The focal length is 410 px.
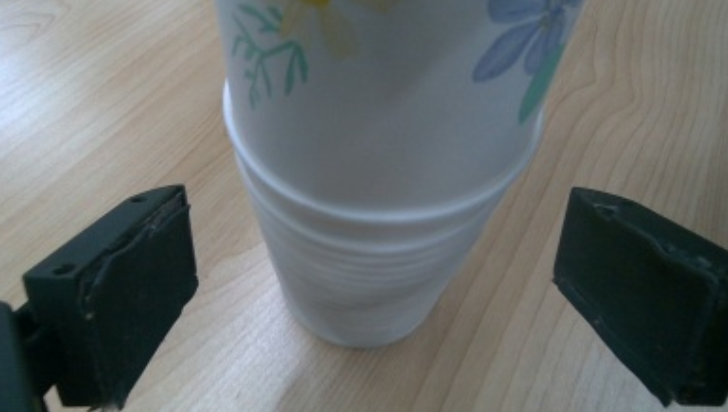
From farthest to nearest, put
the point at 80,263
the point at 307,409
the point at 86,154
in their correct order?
the point at 86,154 → the point at 307,409 → the point at 80,263

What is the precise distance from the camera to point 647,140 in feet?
0.796

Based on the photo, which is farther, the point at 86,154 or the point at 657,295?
the point at 86,154

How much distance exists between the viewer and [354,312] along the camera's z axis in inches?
5.22

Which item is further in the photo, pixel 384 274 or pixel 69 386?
pixel 384 274

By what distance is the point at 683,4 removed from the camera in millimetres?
317

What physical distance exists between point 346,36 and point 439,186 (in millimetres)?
36

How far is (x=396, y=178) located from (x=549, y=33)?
0.109 feet

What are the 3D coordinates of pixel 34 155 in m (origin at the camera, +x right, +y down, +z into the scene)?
(-0.177, -0.027, 0.214)

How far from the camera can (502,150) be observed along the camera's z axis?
0.266 feet

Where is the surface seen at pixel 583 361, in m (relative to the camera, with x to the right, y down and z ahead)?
(0.093, 0.066, 0.175)

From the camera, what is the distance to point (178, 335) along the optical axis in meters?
0.171

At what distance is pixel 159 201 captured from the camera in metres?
0.082

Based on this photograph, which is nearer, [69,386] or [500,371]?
[69,386]

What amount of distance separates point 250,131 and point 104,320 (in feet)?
0.139

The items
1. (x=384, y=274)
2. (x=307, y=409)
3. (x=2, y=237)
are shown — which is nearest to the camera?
(x=384, y=274)

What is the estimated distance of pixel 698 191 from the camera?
225mm

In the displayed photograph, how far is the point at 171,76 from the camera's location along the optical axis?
0.249m

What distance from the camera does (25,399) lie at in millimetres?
45

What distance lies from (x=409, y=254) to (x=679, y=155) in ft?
0.735

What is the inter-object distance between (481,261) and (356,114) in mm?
149

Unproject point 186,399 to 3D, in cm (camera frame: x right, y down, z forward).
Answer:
(-7.0, 7.7, 15.8)
